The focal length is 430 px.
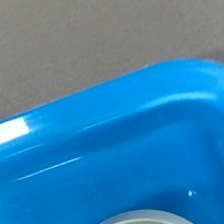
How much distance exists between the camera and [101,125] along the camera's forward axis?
0.504ft

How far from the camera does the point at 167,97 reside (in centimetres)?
14.6

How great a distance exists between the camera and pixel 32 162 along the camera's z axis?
0.587ft

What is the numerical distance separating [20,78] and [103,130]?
5.3cm

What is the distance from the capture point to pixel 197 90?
14.4 centimetres

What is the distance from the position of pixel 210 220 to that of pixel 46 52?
101mm

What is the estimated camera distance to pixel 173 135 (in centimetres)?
17.7

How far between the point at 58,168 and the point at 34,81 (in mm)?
39

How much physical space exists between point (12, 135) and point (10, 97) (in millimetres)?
41

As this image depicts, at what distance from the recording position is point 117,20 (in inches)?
7.14

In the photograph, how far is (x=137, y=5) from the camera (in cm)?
17.9

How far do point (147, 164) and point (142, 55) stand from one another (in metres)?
0.046

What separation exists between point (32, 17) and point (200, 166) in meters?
0.095

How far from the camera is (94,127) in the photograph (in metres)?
0.154

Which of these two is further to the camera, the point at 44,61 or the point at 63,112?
the point at 44,61

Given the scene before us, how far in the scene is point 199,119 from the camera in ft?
0.552

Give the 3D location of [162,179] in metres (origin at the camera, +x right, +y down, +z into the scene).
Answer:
(0.022, 0.029, 0.180)

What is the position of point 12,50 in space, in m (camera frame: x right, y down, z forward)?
(-0.042, -0.026, 0.192)

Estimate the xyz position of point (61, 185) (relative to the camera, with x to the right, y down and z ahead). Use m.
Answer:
(-0.021, 0.032, 0.190)

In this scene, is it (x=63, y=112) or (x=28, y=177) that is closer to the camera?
(x=63, y=112)
